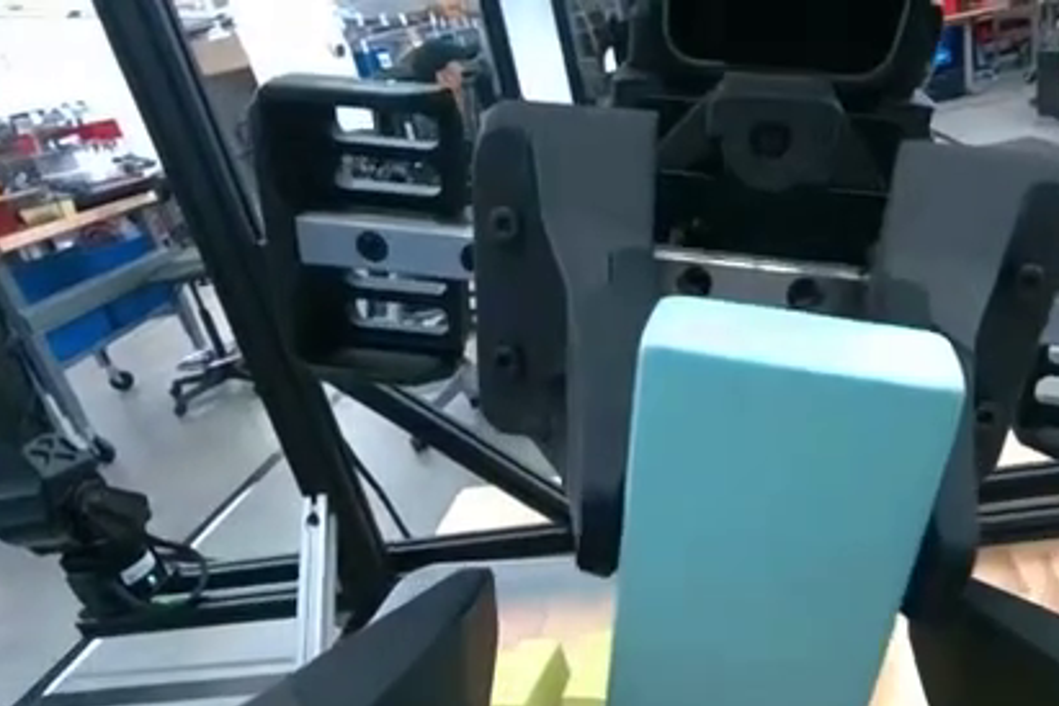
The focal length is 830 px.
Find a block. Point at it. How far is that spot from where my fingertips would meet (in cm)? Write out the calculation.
Where the fingertips would meet: at (719, 595), depth ≈ 10.9 cm
Block: at (800, 408), depth ≈ 7.7 cm
Ahead = object depth - fingertip depth = 7.7 - 10.9 = -3.2 cm
Right of the fingertips ≈ 0.4 cm
Down from the fingertips ≈ -2.3 cm
Total distance = sqrt(ahead^2 + right^2 + down^2) = sqrt((-3.2)^2 + 0.4^2 + (-2.3)^2) = 4.0 cm
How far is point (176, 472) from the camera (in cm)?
327.7
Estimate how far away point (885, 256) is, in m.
0.131
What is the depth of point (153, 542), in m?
0.723
